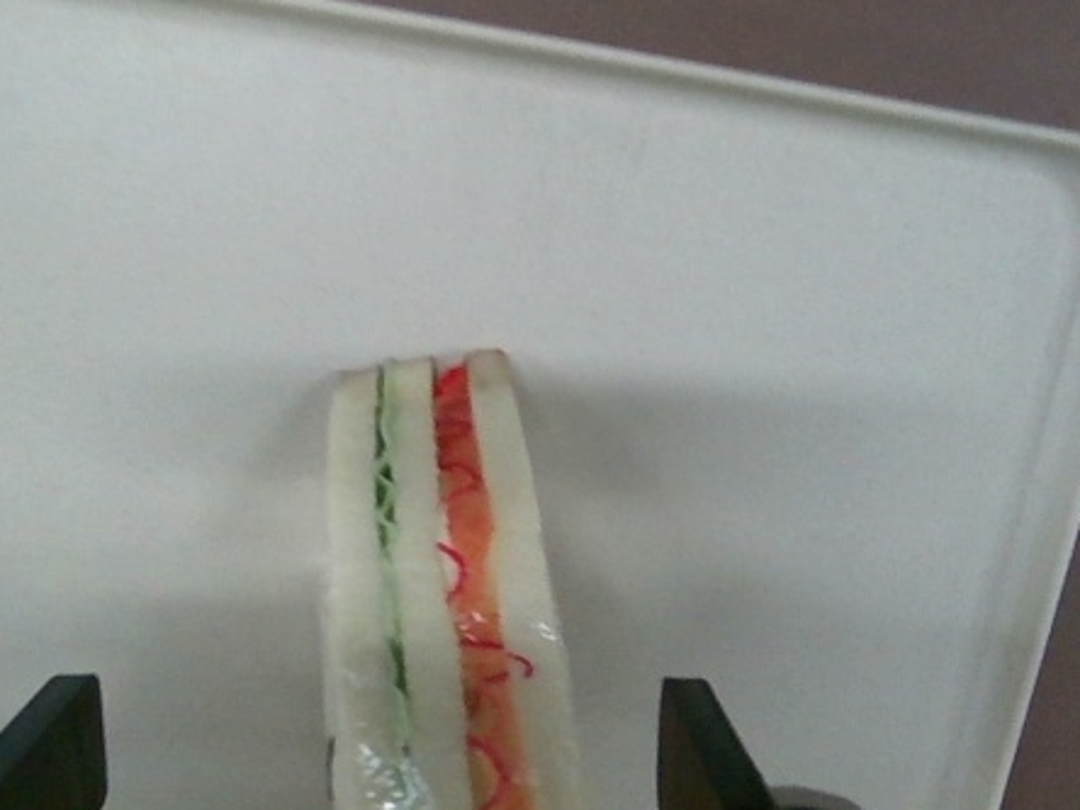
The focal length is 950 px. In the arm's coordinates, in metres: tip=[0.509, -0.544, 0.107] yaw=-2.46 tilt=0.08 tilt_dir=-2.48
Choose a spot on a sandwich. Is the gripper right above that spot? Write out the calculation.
Sandwich: at (441, 645)
Where the gripper would land: (387, 647)
Offset right in the picture: about 0.011 m
Offset up in the picture: about 0.000 m
Picture right, in the arm's axes = (cos(yaw), sin(yaw)) = (cos(-2.46), sin(-2.46)) = (-0.777, -0.630)
Picture up, in the arm's axes = (-sin(yaw), cos(yaw)) = (0.630, -0.777)
Move = offset right * picture right + offset up * picture up = 0.011 * (-0.777, -0.630) + 0.000 * (0.630, -0.777) = (-0.009, -0.007) m
New position = tip + move = (0.509, -0.544) + (-0.009, -0.007) = (0.500, -0.551) m
Distance to move = sqrt((-0.009)^2 + (-0.007)^2) = 0.011 m
Lined up (within 0.02 m)? 0.011 < 0.02, so yes
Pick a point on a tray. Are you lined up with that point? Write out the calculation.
Tray: at (42, 280)
Where the gripper would land: (387, 647)
Offset right in the picture: about -0.085 m
Offset up in the picture: about 0.068 m
Picture right, in the arm's axes = (cos(yaw), sin(yaw)) = (cos(-2.46), sin(-2.46)) = (-0.777, -0.630)
Picture up, in the arm's axes = (-sin(yaw), cos(yaw)) = (0.630, -0.777)
Move = offset right * picture right + offset up * picture up = -0.085 * (-0.777, -0.630) + 0.068 * (0.630, -0.777) = (0.109, 0.001) m
New position = tip + move = (0.509, -0.544) + (0.109, 0.001) = (0.618, -0.543) m
Distance to move = sqrt(0.109^2 + 0.001^2) = 0.109 m
Lined up (within 0.02 m)? 0.109 >= 0.02, so no
